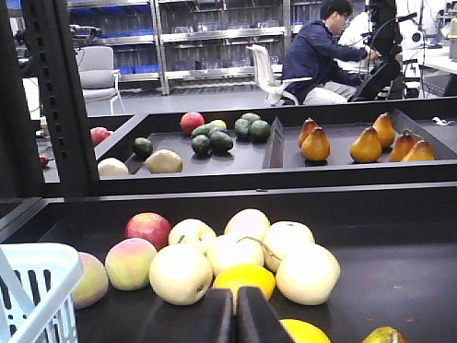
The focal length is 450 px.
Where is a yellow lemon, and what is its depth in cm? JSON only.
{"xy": [244, 277], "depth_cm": 57.9}
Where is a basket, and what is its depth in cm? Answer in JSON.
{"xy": [3, 341], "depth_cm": 32.5}
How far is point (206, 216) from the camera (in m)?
0.836
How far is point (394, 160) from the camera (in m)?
1.052
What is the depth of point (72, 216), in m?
0.854
